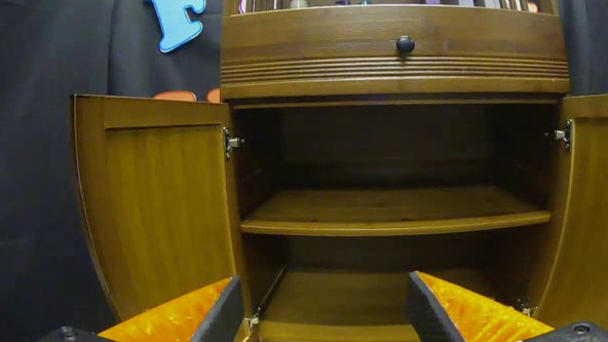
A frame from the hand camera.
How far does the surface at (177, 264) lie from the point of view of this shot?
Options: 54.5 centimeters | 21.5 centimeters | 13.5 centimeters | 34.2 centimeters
34.2 centimeters
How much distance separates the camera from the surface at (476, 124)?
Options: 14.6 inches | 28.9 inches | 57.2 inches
28.9 inches
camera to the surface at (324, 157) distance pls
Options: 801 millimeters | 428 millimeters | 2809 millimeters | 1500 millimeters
801 millimeters
